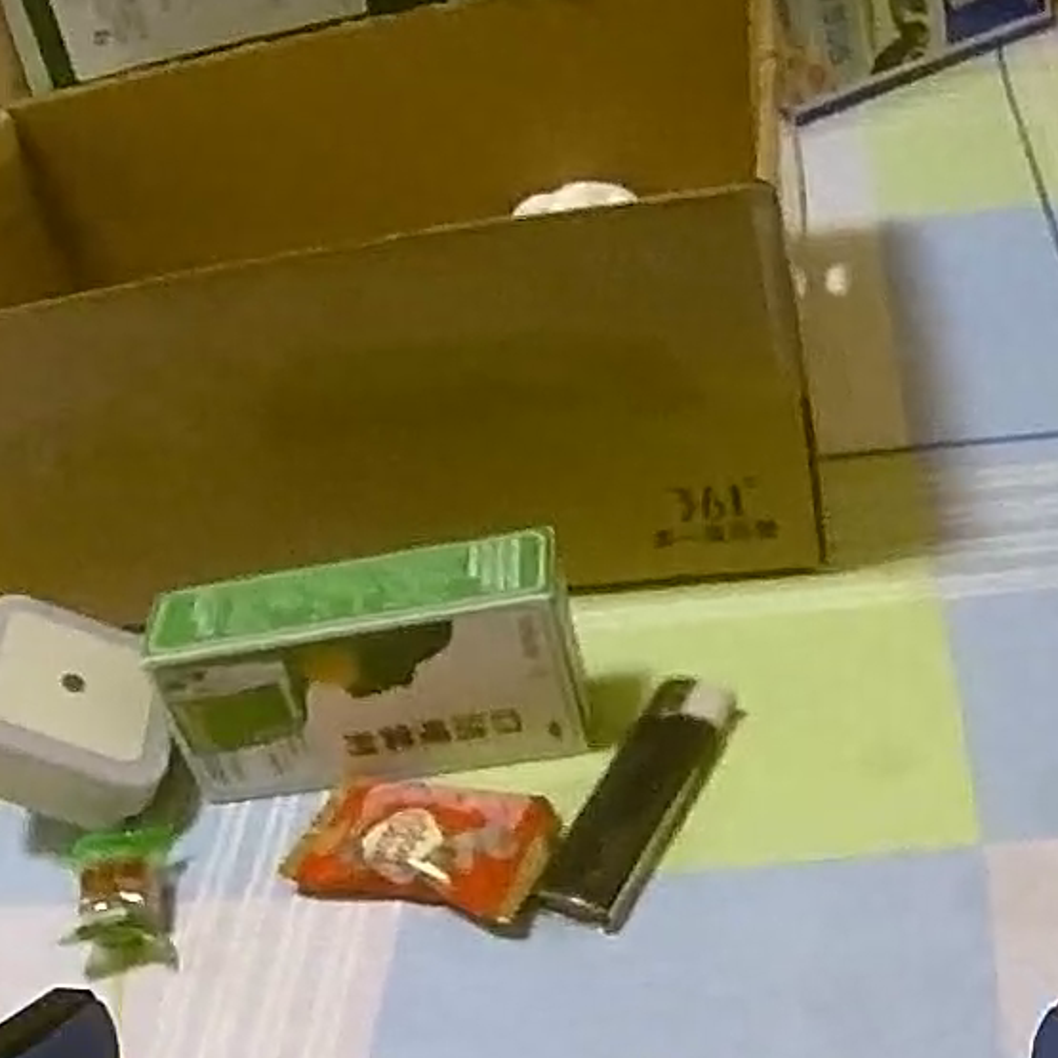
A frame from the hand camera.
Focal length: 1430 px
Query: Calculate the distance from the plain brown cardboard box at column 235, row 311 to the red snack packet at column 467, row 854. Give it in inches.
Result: 6.5 inches
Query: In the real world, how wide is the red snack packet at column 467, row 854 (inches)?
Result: 1.2 inches
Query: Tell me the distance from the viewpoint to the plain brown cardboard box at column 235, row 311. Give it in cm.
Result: 38.5 centimetres
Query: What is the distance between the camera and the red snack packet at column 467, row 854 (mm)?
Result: 358 millimetres
